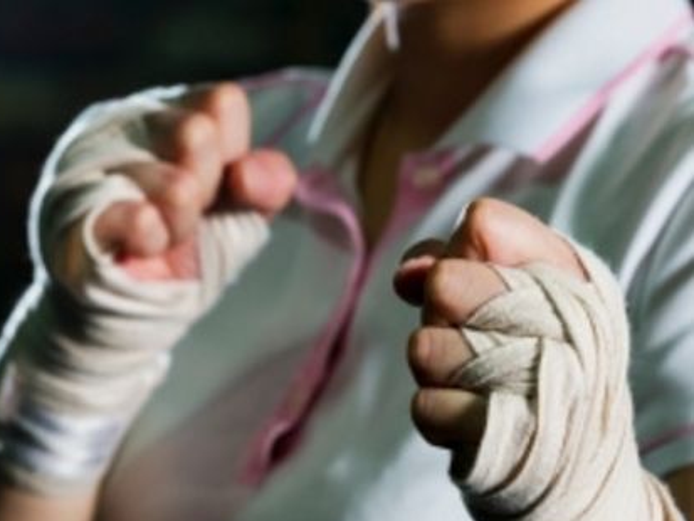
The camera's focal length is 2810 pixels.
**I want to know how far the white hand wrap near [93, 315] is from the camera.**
45.0 inches

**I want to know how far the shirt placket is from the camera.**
45.0 inches

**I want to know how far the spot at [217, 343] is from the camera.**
47.8 inches

